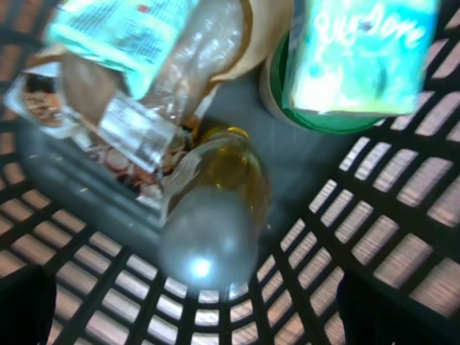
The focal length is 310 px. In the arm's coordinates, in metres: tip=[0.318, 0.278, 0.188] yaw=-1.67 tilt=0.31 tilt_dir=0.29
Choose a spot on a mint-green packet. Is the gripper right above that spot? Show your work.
Mint-green packet: at (120, 33)
Going straight down, the gripper lands at: (185, 279)
Error right in the image ~ -0.051 m
Error up in the image ~ 0.098 m
Image right, in the arm's axes = (cos(yaw), sin(yaw)) = (cos(-1.67), sin(-1.67)) = (-0.099, -0.995)
Image up, in the arm's axes = (-sin(yaw), cos(yaw)) = (0.995, -0.099)
Move = error right * image right + error up * image up = -0.051 * (-0.099, -0.995) + 0.098 * (0.995, -0.099) = (0.103, 0.041) m
New position = tip + move = (0.318, 0.278) + (0.103, 0.041) = (0.421, 0.319) m
Distance to move = sqrt(0.103**2 + 0.041**2) = 0.111 m
Lined up (within 0.02 m)? 0.111 >= 0.02, so no
